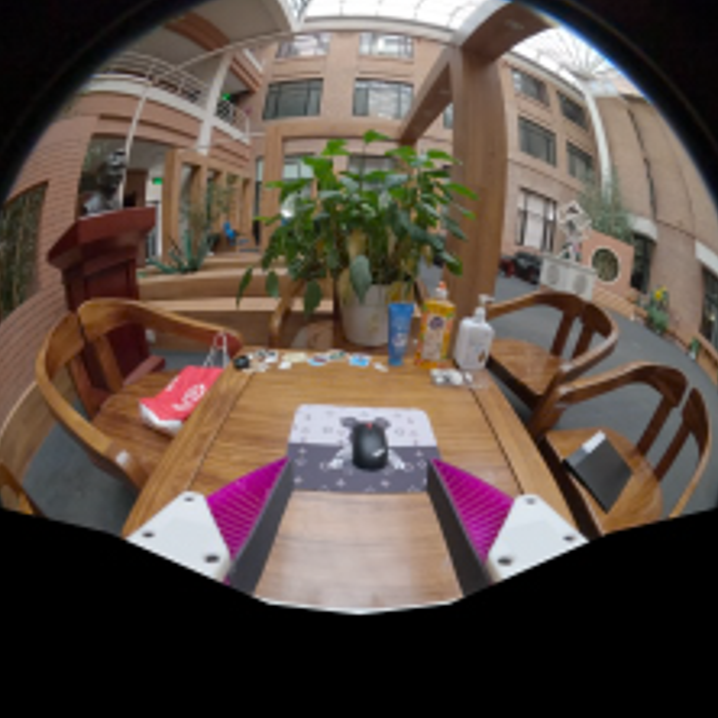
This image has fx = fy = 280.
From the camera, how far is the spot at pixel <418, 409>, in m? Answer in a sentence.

Along the camera's viewing axis, the spot at pixel <418, 409> is 0.569 meters out.

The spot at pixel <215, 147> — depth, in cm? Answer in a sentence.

The spot at pixel <215, 147> sits 428.4 centimeters from the camera.

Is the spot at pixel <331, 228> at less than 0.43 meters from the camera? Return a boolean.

False

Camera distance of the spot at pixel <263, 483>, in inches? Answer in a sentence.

The spot at pixel <263, 483> has a depth from the camera of 5.2 inches.

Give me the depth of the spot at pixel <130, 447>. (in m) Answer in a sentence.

From the lens, the spot at pixel <130, 447> is about 0.570 meters away.

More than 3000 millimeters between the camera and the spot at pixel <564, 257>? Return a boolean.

True

